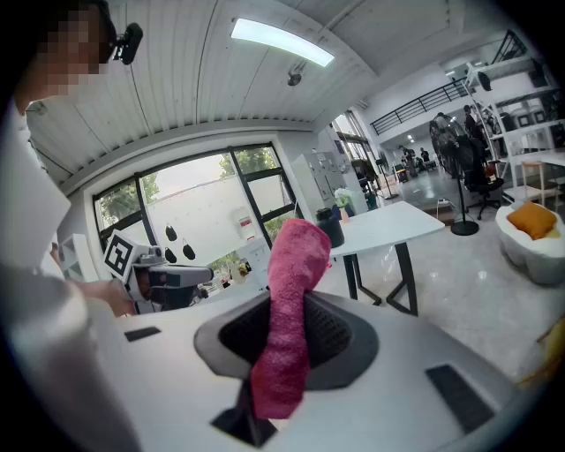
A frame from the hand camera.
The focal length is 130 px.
1. i need the depth for the spot at pixel column 190, row 248
In feet, please. Roughly is fine. Say it as you would aloud.
Six feet
2. i need the depth for the spot at pixel column 320, row 133
In feet, please. Roughly is fine. Say it as you would aloud.
Eleven feet
3. i need the depth for the spot at pixel column 319, row 169
In feet, please. Roughly is fine. Say it as you would aloud.
Eight feet
4. i need the depth for the spot at pixel column 207, row 178
In feet, please. Roughly is fine. Say it as you would aloud.
Seven feet
5. i need the depth for the spot at pixel column 246, row 108
In feet, please. Roughly is fine. Say it as you would aloud.
Six feet
6. i need the depth for the spot at pixel column 262, row 282
In feet, please. Roughly is fine. Say it as you would aloud.
Six feet
